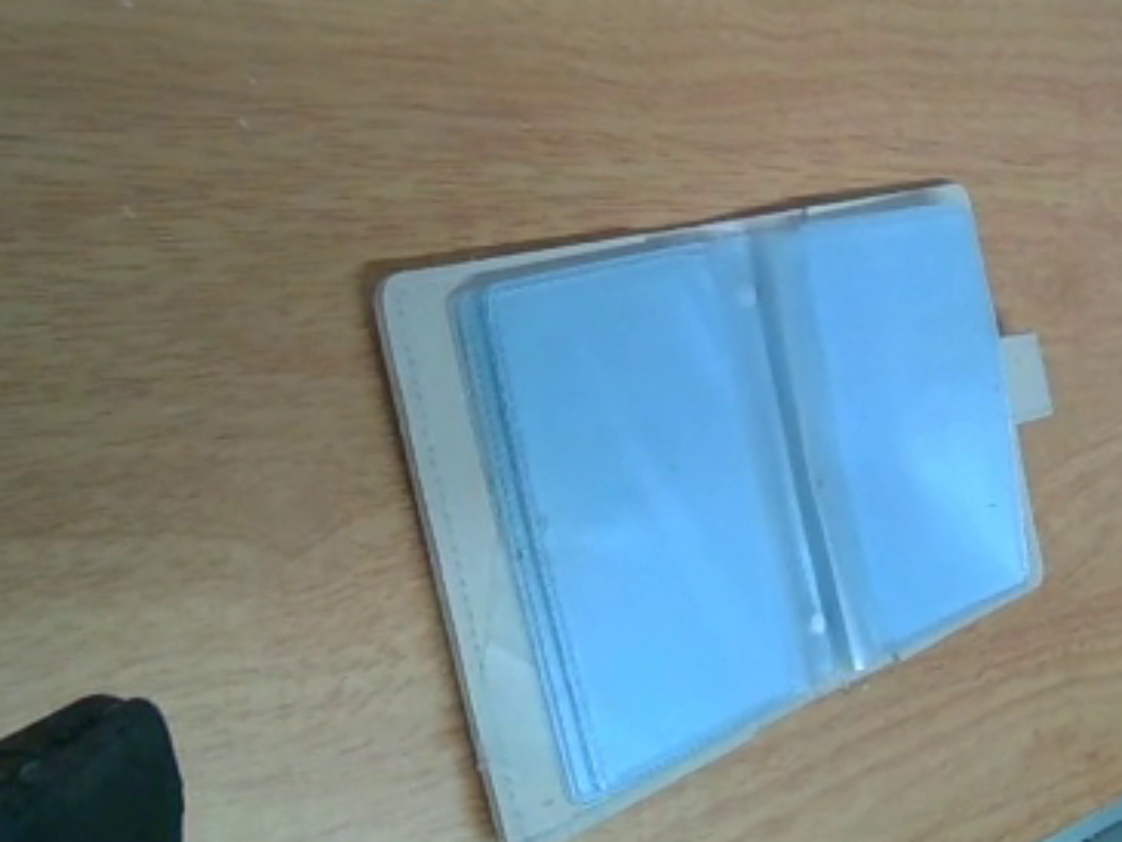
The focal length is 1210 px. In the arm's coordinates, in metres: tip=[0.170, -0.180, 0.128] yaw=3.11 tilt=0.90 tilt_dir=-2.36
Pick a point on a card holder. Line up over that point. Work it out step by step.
Card holder: pixel (723, 493)
Going straight down, the gripper lands at: (234, 647)
Offset right in the image ≈ 0.090 m
Offset up in the image ≈ 0.027 m
Image right, in the arm's axes = (cos(yaw), sin(yaw)) = (cos(3.11), sin(3.11)) = (-1.000, 0.032)
Image up, in the arm's axes = (-sin(yaw), cos(yaw)) = (-0.032, -1.000)
Move = offset right · image right + offset up · image up = 0.090 · (-1.000, 0.032) + 0.027 · (-0.032, -1.000) = (-0.091, -0.024) m
Target = tip + move = (0.170, -0.180) + (-0.091, -0.024) = (0.079, -0.204) m
Distance to move = √((-0.091)² + (-0.024)²) = 0.094 m
Lined up before the move (within 0.02 m)? 0.094 ≥ 0.02, so no
